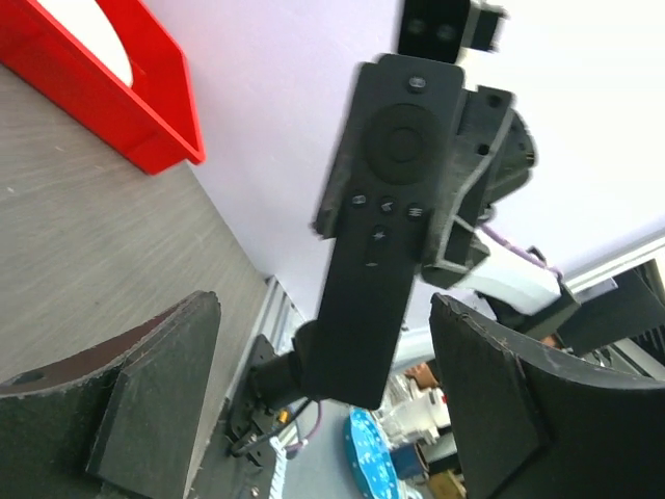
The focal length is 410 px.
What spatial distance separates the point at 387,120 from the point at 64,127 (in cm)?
42.0

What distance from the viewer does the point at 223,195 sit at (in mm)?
776

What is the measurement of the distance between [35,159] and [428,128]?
14.92 inches

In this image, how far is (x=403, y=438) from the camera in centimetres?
97.3

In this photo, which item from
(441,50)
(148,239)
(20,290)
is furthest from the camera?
(148,239)

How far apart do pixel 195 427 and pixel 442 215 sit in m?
0.117

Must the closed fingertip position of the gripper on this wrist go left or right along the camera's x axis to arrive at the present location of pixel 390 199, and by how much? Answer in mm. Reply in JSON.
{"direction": "right", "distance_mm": 27}

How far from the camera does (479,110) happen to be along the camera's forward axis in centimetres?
21.3

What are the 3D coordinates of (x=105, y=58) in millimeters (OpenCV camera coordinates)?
(-293, -248, 518)

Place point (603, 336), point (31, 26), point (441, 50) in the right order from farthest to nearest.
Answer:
1. point (603, 336)
2. point (31, 26)
3. point (441, 50)

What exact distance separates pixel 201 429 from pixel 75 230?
228 mm

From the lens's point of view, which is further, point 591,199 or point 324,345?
point 591,199

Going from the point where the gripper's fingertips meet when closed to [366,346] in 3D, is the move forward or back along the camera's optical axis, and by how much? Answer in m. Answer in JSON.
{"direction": "forward", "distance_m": 0.024}

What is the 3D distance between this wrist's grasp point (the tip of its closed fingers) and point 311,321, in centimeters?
36.6

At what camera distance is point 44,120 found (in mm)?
410

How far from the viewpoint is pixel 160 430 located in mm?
96

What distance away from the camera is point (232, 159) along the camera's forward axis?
2.473 feet

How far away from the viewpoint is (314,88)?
2.333 ft

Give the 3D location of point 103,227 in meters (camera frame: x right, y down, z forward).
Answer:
(-0.237, -0.025, 0.417)

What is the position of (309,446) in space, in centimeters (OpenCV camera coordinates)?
(-3.6, 29.0, 60.5)

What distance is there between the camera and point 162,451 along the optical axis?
0.097 meters

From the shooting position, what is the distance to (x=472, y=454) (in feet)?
0.347

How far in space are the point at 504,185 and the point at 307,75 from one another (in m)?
0.494

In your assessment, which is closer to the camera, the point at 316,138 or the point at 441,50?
the point at 441,50

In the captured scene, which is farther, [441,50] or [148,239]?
[148,239]

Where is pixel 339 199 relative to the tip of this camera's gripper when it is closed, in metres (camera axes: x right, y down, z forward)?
(0.006, -0.040, 0.022)

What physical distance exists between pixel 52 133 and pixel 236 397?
0.347 meters
